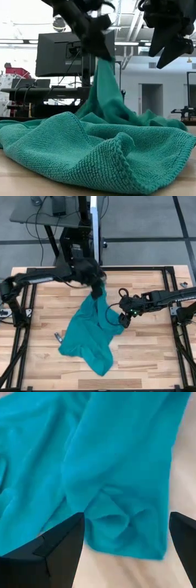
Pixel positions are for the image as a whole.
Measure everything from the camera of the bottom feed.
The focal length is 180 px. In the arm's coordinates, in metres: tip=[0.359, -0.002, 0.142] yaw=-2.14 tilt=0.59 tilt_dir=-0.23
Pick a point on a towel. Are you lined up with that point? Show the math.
Towel: at (114, 522)
Going straight down, the gripper lands at: (143, 523)
Offset right in the image: about -0.040 m
Offset up in the image: about 0.000 m
Image right, in the arm's axes = (cos(yaw), sin(yaw)) = (cos(-2.14), sin(-2.14)) = (-0.539, -0.842)
Image up, in the arm's axes = (-sin(yaw), cos(yaw)) = (0.842, -0.539)
Move = offset right * image right + offset up * image up = -0.040 * (-0.539, -0.842) + 0.000 * (0.842, -0.539) = (0.022, 0.034) m
Goal = tip + move = (0.359, -0.002) + (0.022, 0.034) = (0.381, 0.032) m
Distance to move = sqrt(0.022^2 + 0.034^2) = 0.040 m
Lined up (within 0.02 m)? 0.040 >= 0.02, so no
